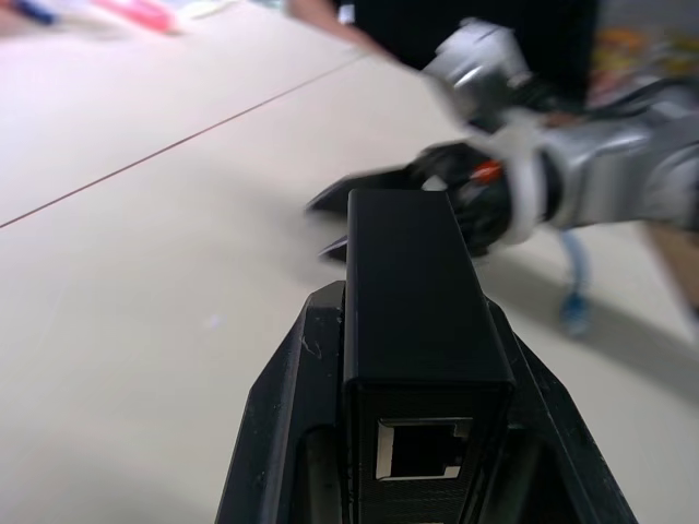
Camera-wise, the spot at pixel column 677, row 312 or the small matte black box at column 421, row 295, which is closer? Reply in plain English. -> The small matte black box at column 421, row 295, it seems.
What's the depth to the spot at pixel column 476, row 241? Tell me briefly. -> Approximately 0.23 m.
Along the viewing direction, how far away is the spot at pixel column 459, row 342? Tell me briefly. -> About 0.06 m.
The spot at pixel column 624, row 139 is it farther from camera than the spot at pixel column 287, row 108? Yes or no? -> No.
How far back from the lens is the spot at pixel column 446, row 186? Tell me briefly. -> About 0.22 m from the camera.
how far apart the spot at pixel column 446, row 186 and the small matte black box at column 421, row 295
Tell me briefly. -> About 0.17 m.
